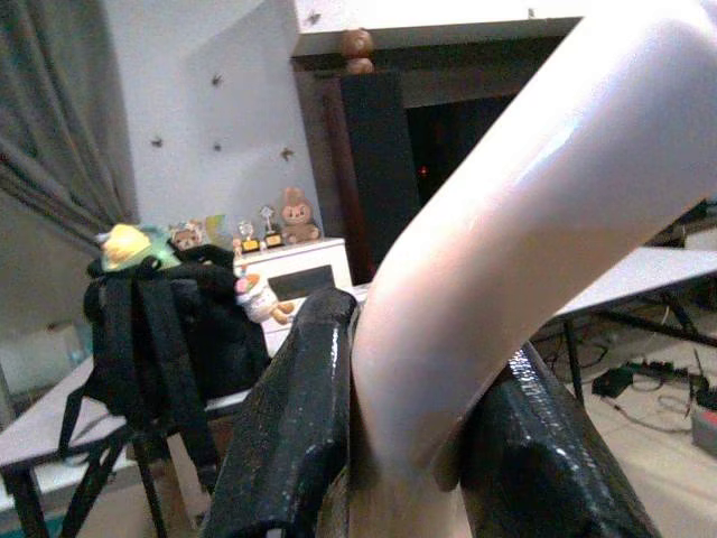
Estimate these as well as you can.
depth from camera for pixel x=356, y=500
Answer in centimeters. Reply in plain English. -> The estimated depth of pixel x=356, y=500 from the camera is 7.2 centimeters.
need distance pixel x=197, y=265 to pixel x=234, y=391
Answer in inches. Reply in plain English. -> Straight-line distance, pixel x=197, y=265 to pixel x=234, y=391: 8.9 inches.
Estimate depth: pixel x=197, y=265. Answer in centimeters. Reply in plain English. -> The distance between the lens and pixel x=197, y=265 is 76.7 centimeters.
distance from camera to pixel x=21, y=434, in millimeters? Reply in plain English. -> Along the camera's viewing axis, pixel x=21, y=434 is 815 millimeters out.
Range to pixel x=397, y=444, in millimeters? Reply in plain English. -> Pixel x=397, y=444 lies at roughly 65 millimeters from the camera.
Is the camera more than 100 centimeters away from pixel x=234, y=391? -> nope
